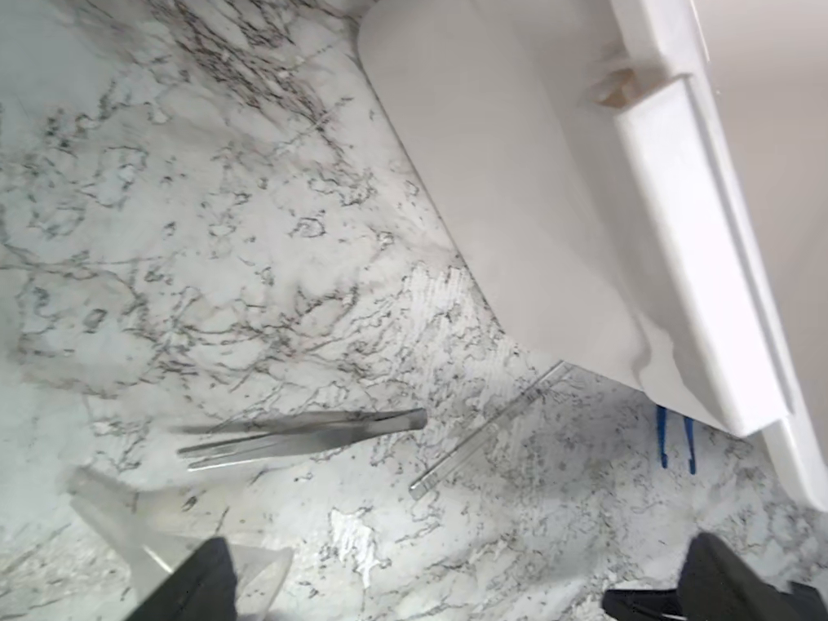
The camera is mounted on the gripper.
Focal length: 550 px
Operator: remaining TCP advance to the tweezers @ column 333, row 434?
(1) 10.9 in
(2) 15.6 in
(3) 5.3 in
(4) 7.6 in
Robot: (3) 5.3 in
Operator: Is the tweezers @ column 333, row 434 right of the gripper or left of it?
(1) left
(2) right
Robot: (1) left
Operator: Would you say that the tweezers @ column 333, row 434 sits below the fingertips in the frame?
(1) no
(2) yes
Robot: (1) no
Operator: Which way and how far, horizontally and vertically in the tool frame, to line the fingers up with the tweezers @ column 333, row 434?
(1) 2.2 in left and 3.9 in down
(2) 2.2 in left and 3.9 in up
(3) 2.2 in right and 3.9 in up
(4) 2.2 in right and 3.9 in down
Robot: (1) 2.2 in left and 3.9 in down
